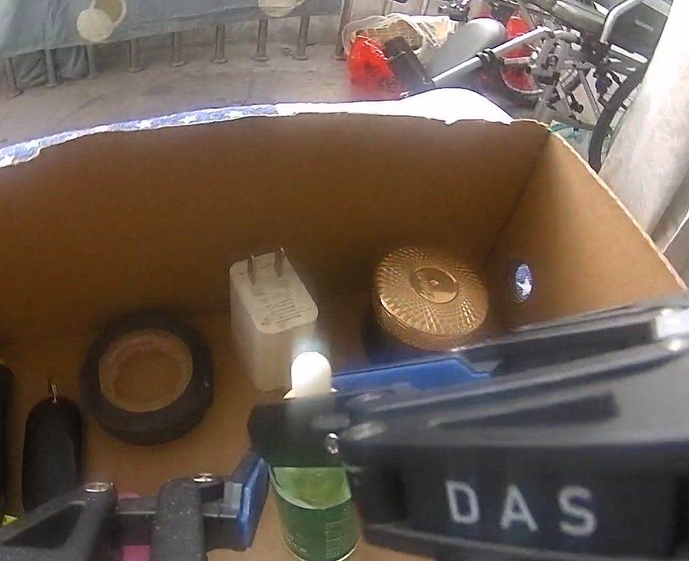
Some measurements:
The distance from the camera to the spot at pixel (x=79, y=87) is 146 centimetres.
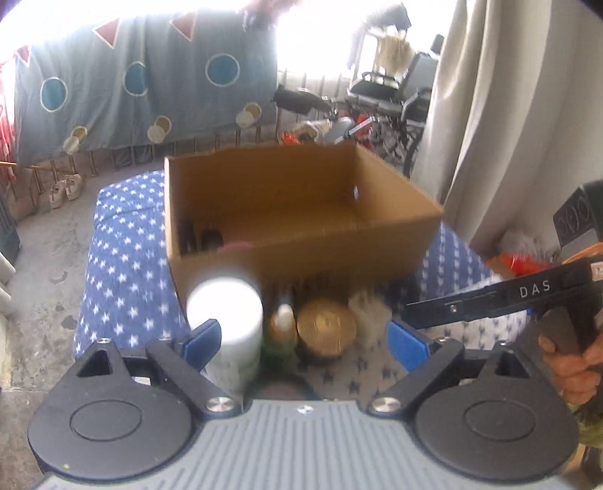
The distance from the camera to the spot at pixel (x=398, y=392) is 7 centimetres.
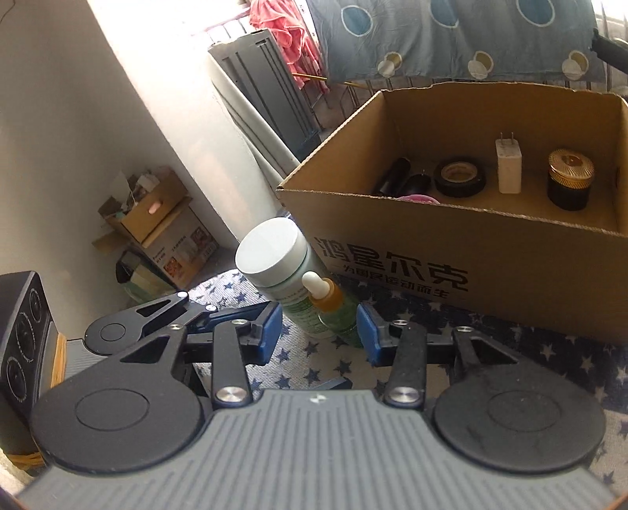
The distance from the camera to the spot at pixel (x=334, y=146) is 32 centimetres.
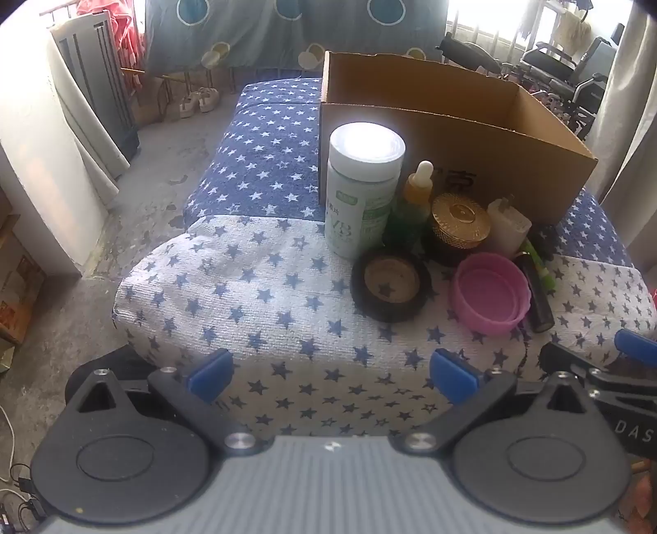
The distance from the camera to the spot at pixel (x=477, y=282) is 23 centimetres.
